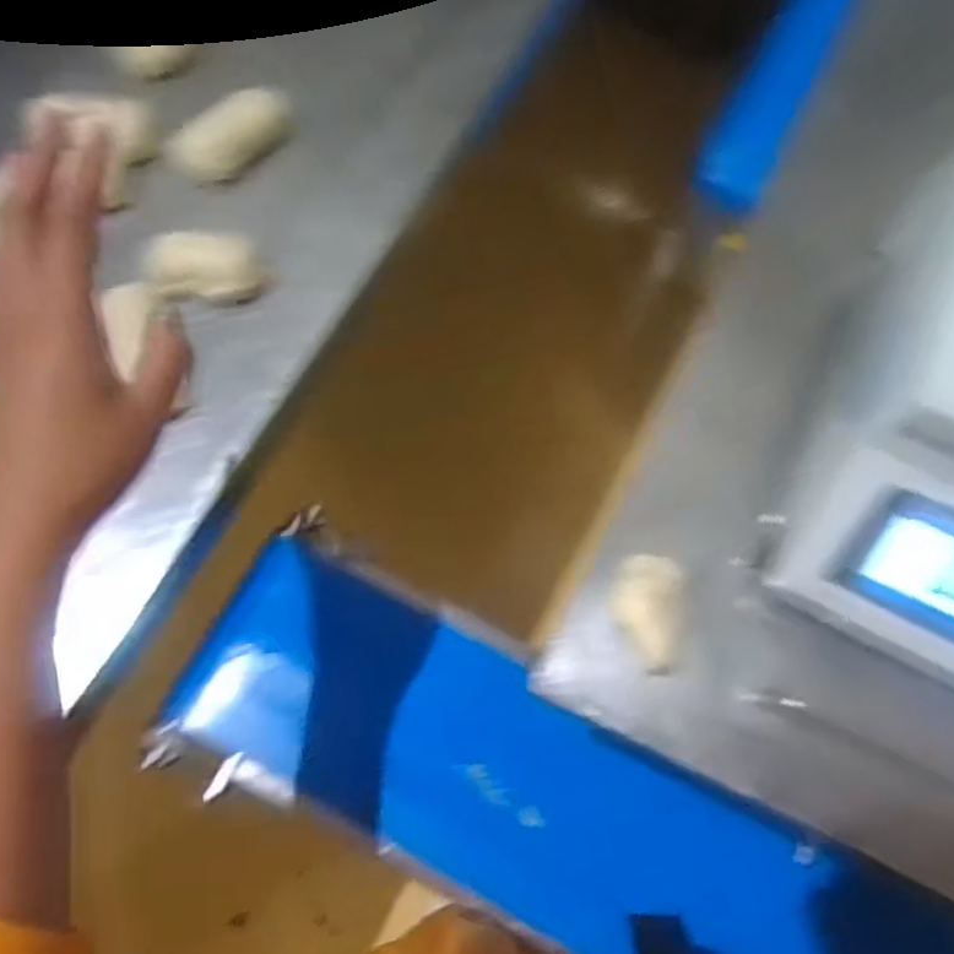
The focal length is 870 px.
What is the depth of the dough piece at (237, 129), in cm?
65.7
